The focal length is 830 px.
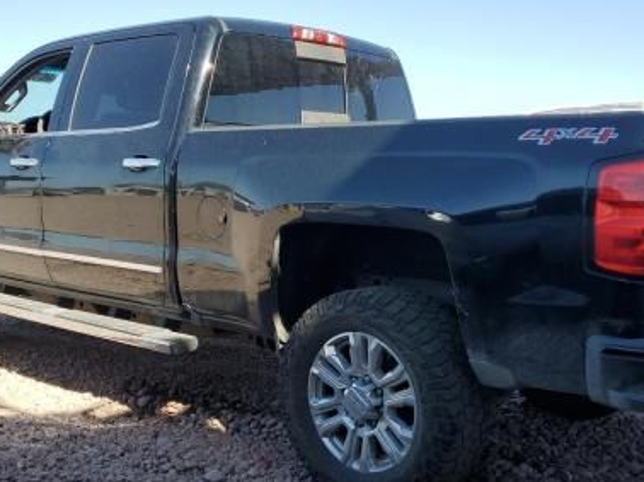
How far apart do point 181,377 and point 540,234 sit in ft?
10.0

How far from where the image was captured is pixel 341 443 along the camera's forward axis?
3324 mm

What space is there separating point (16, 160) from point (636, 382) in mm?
3713

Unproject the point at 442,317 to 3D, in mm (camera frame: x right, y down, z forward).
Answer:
(449, 287, 3074)

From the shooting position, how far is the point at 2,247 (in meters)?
5.08

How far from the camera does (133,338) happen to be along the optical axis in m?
3.98

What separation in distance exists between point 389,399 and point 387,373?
0.10 meters

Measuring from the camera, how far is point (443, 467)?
116 inches

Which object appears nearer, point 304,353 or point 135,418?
point 304,353

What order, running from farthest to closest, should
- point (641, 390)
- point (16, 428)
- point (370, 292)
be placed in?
point (16, 428) > point (370, 292) > point (641, 390)

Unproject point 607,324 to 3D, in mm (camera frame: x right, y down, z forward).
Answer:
(903, 264, 2596)

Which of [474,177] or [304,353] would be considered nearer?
[474,177]

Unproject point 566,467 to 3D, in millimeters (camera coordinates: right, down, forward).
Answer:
(1081, 1001, 3599)

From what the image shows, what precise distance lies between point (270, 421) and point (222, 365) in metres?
1.20

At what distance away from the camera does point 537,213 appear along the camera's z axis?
2682mm

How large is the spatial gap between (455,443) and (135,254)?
6.37 ft

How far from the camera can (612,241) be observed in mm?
2549

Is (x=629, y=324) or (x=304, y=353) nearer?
(x=629, y=324)

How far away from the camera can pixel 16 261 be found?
5.02m

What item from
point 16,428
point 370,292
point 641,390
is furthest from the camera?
point 16,428

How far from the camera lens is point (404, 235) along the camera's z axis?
3284 mm

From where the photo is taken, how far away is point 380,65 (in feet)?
16.5

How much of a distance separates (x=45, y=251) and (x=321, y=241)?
1996 millimetres
